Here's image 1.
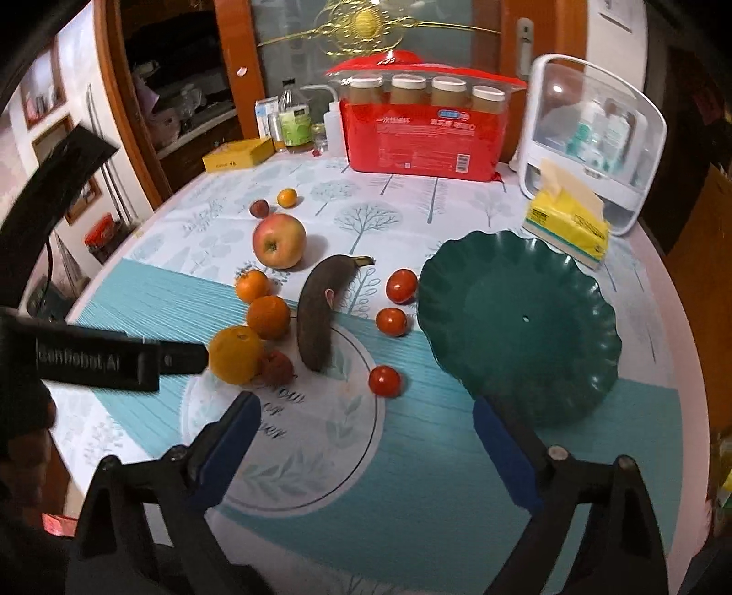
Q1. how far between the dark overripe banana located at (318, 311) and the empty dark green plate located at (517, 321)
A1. 20.5cm

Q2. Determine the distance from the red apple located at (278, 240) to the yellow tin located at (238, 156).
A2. 44.9cm

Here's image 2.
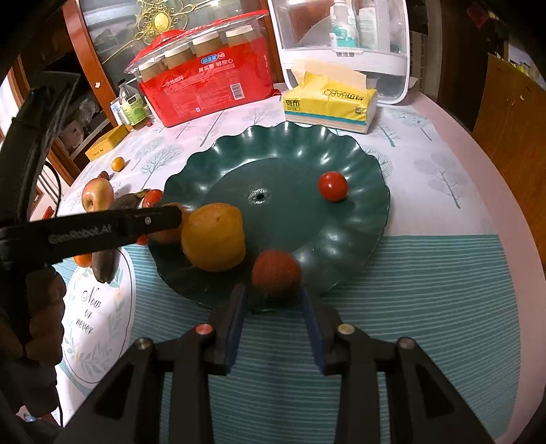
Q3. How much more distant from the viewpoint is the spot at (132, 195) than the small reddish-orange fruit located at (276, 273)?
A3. 14.5cm

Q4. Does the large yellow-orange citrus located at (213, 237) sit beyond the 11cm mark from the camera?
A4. yes

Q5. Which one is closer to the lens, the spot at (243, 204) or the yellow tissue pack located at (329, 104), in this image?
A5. the spot at (243, 204)

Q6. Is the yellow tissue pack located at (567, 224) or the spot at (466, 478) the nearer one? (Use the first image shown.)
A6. the spot at (466, 478)

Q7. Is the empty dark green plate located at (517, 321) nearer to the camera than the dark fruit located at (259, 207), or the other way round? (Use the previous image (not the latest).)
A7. the empty dark green plate

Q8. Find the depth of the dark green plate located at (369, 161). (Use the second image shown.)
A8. 18.6cm

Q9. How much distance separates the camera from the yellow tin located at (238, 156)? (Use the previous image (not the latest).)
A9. 55.4cm

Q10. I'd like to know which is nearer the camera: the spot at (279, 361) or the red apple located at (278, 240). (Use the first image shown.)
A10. the spot at (279, 361)

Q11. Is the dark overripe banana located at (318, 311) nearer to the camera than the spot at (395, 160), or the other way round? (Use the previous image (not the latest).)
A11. the dark overripe banana located at (318, 311)

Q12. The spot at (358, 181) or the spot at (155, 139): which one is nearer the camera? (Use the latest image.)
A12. the spot at (358, 181)

